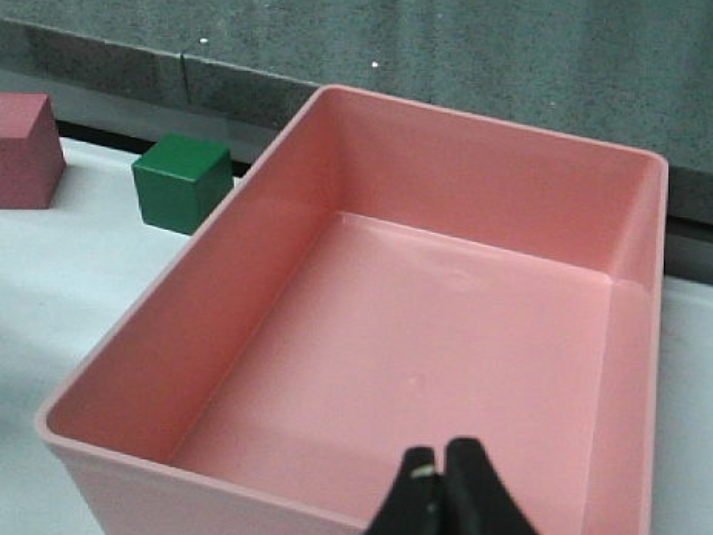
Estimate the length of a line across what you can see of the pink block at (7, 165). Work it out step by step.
True size ≈ 8.1 cm
Edges: (7, 93), (7, 207)
Size in the image = 207 - 93 = 114 px
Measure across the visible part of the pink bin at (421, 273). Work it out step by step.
True size ≈ 25.1 cm
Edges: (106, 336), (655, 363)
Size in the image = √((655 - 106)² + (363 - 336)²) = 550 px
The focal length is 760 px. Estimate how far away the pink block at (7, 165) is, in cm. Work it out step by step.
Distance = focal length × true size / size in the image = 760 × 8.1 / 114 = 54.0 cm
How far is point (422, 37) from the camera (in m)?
0.620
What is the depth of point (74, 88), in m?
0.590
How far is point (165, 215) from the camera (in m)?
0.544
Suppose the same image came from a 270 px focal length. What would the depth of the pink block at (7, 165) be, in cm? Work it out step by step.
Distance = focal length × true size / size in the image = 270 × 8.1 / 114 = 19.2 cm
